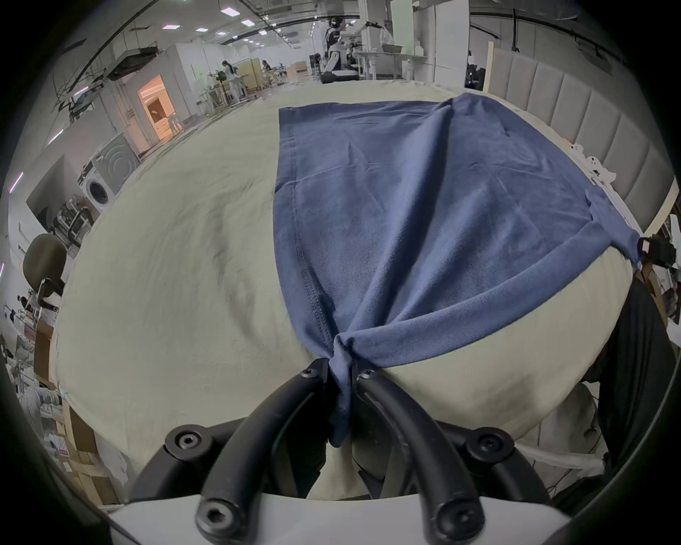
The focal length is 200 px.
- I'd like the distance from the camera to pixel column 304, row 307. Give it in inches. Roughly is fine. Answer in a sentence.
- The distance between the lens and pixel column 304, row 307 is 5 inches.
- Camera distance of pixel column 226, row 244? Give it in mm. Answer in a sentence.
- In camera coordinates, pixel column 226, row 244 has a depth of 157 millimeters.
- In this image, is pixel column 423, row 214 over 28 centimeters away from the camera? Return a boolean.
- false
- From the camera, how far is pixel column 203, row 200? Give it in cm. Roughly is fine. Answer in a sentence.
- From where the picture was taken, pixel column 203, row 200 is about 19 centimeters away.
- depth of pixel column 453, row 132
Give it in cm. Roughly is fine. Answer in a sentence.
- Pixel column 453, row 132 is at a depth of 22 centimeters.
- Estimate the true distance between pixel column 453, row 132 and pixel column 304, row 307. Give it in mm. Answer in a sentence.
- Pixel column 453, row 132 and pixel column 304, row 307 are 311 millimeters apart.
